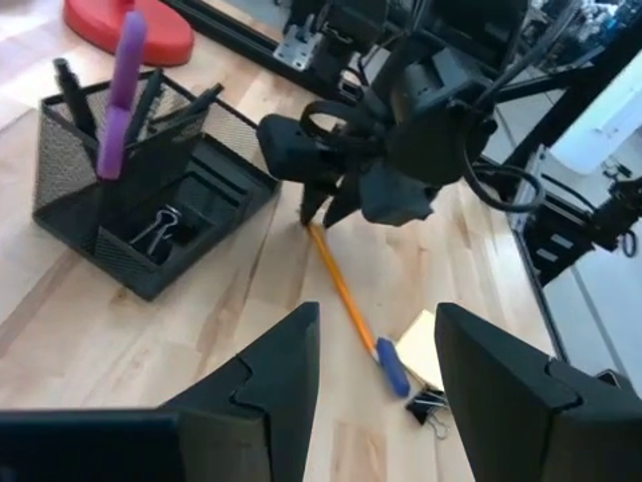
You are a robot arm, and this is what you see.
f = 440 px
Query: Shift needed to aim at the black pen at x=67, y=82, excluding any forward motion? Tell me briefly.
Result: Adjust 16.1cm to the left and 6.0cm up.
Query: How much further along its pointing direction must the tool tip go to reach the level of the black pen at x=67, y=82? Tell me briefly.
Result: The black pen at x=67, y=82 is 15.6cm ahead.
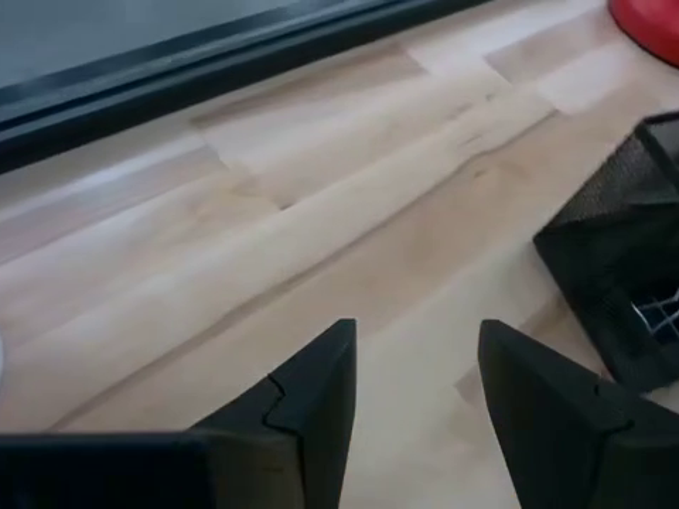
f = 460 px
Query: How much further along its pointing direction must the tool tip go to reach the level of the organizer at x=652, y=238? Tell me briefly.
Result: The organizer at x=652, y=238 is 11.0cm ahead.
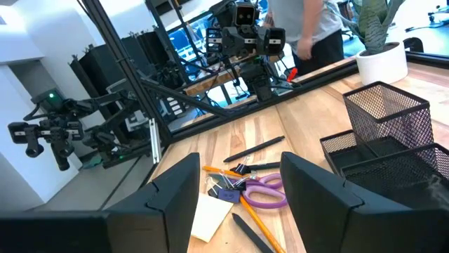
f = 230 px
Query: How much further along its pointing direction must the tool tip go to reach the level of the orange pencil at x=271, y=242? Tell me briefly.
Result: The orange pencil at x=271, y=242 is 12.3cm ahead.
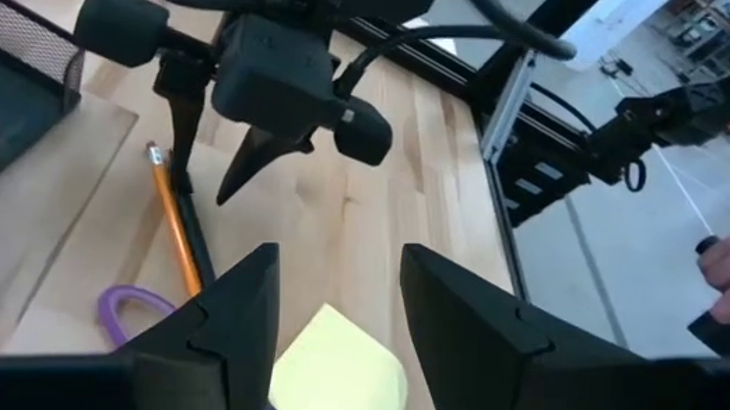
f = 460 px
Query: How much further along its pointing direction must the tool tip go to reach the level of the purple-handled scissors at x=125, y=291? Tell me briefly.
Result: The purple-handled scissors at x=125, y=291 is 12.0cm ahead.
